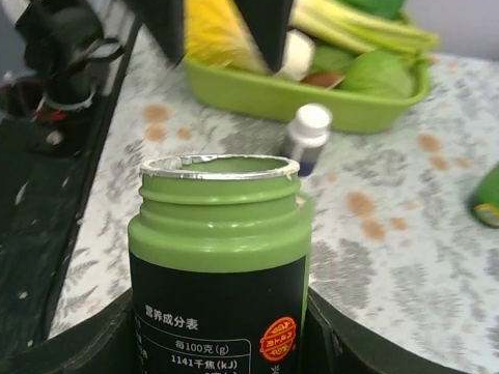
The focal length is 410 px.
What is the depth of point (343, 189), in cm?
53.4
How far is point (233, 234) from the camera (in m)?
0.090
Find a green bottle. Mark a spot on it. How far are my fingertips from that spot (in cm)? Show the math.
Where the fingertips would meet: at (221, 292), depth ≈ 14.9 cm
Green bottle: at (219, 234), depth ≈ 9.0 cm
Ahead = object depth - fingertip depth = 9.0 - 14.9 = -5.9 cm
Right of the fingertips ≈ 0.0 cm
Down from the fingertips ≈ -2.0 cm
Distance = sqrt(ahead^2 + right^2 + down^2) = sqrt((-5.9)^2 + 0.0^2 + (-2.0)^2) = 6.2 cm
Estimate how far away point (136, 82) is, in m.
0.596
